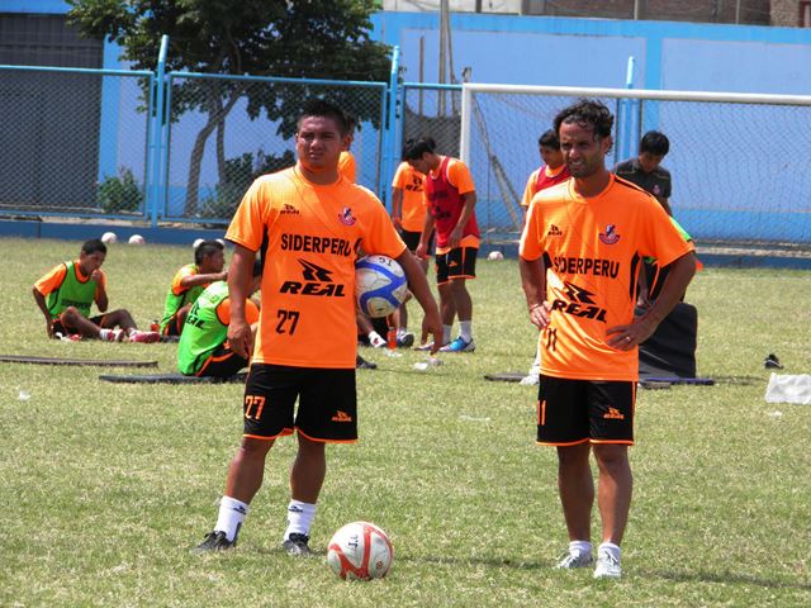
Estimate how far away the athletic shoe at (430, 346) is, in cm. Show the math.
Opposite edges: (417, 346), (448, 346)
Physical size parallel to the image plane ≈ 23.9 cm
Apparent size = 448 − 417 = 31 px
Focal length ≈ 7420 px
Depth = focal length × physical size ÷ apparent size = 7420 × 23.9 ÷ 31 = 5720.6 cm
